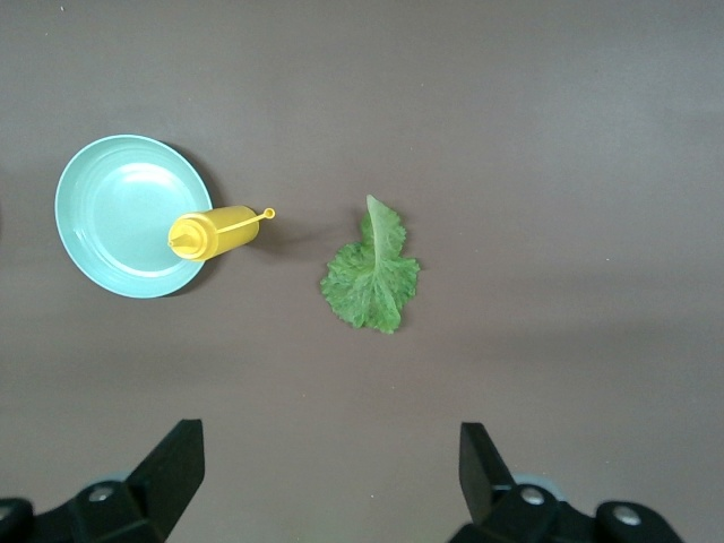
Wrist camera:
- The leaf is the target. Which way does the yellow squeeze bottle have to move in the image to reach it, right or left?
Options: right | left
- right
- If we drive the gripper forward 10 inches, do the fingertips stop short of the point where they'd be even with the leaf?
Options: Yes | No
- Yes
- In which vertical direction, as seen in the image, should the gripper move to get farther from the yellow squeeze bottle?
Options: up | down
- down
